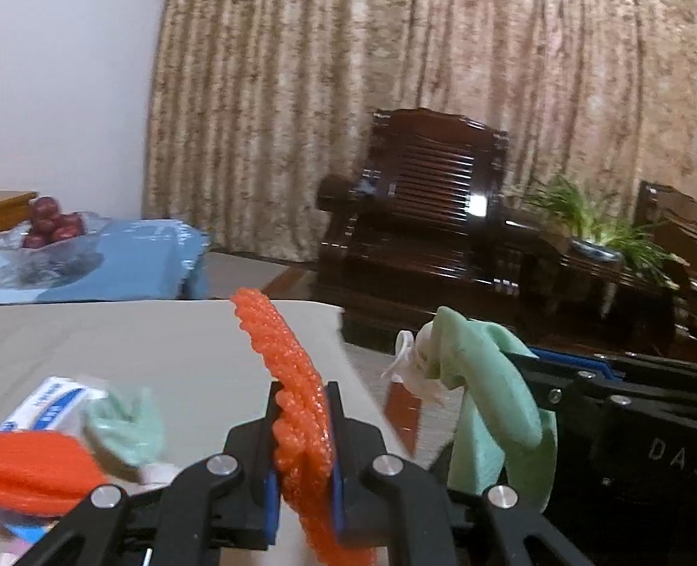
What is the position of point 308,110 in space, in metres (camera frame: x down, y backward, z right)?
(-1.012, -2.035, -0.209)

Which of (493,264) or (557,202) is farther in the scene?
(557,202)

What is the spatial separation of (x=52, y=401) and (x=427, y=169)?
1.82 meters

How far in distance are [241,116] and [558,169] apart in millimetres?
1860

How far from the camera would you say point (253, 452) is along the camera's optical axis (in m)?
0.08

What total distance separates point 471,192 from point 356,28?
112.7 centimetres

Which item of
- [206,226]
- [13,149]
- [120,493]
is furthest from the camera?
[206,226]

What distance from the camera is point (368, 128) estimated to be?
76.82 inches

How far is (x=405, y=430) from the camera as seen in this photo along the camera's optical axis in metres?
1.04

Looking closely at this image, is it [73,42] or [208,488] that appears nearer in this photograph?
[208,488]

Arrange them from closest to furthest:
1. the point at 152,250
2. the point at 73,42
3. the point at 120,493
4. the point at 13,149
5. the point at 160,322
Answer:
the point at 120,493 → the point at 160,322 → the point at 152,250 → the point at 13,149 → the point at 73,42

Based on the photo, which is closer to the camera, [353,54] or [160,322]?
[160,322]

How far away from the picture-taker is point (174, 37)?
197.4cm

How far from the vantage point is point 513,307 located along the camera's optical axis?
4.212 feet

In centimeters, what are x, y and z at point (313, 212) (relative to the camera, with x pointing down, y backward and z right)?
(-42.3, -222.3, -20.3)

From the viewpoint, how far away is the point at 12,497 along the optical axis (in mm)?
127

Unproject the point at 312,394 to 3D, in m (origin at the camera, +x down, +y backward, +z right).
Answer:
(0.031, -0.101, -0.010)

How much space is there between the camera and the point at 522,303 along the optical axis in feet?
5.82

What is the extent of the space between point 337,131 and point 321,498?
7.108 ft

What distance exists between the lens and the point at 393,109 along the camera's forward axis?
74.06 inches

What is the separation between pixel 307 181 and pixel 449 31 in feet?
4.04

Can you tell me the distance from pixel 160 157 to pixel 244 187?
2.271ft

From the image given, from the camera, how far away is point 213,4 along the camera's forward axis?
1852 mm
